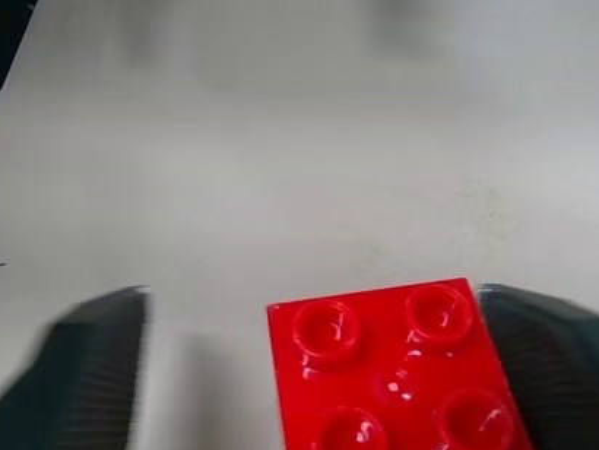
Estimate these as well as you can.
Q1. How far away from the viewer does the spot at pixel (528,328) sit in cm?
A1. about 8.7 cm

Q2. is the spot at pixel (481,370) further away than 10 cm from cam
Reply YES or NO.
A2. NO

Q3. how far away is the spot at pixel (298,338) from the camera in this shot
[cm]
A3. about 8.6 cm

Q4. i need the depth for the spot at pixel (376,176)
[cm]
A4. about 15.1 cm

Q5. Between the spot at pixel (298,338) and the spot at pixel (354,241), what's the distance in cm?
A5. about 5.4 cm

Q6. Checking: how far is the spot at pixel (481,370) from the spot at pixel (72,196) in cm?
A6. about 10.9 cm

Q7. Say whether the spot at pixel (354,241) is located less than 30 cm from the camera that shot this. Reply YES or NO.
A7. YES

